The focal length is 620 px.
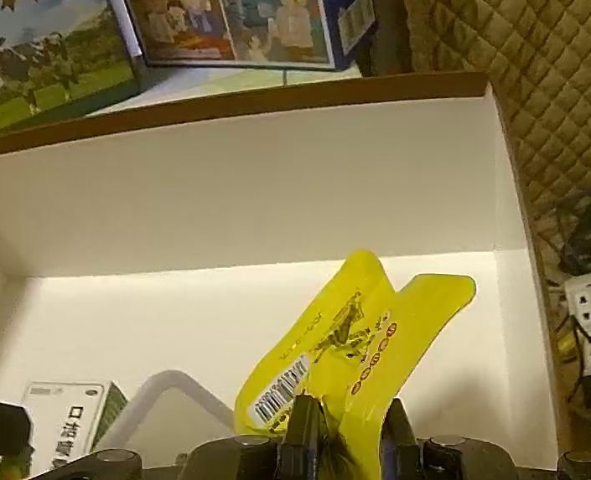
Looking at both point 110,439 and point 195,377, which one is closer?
point 110,439

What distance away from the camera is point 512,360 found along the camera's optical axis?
0.868 feet

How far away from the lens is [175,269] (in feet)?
1.266

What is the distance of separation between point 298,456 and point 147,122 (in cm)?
25.0

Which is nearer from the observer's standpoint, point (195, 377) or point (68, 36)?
point (195, 377)

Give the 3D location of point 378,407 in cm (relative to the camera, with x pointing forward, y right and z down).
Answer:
(11.0, 1.5, 3.0)

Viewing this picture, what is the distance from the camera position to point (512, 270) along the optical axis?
0.261 metres

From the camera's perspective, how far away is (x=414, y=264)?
0.348 metres

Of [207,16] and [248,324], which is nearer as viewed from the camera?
[248,324]

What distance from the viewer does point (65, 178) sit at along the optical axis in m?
0.344

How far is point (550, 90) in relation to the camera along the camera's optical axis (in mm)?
653

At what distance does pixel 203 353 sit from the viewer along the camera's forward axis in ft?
1.109

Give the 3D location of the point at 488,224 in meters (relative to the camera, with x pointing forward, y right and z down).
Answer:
(0.328, 0.104, -0.009)

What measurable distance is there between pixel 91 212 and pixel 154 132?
76 millimetres

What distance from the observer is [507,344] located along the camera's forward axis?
11.16 inches

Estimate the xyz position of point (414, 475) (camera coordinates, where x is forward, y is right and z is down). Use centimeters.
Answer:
(8.9, 1.8, 3.5)

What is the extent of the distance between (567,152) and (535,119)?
0.230ft

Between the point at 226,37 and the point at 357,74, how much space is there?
5.02 inches

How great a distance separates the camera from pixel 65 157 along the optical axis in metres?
0.333

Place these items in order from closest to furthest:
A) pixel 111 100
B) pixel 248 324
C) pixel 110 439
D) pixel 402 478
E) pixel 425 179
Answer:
pixel 402 478 → pixel 110 439 → pixel 425 179 → pixel 248 324 → pixel 111 100

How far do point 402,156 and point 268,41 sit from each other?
281mm

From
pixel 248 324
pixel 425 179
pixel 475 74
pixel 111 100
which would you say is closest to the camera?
pixel 475 74

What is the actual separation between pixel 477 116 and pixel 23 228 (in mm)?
282
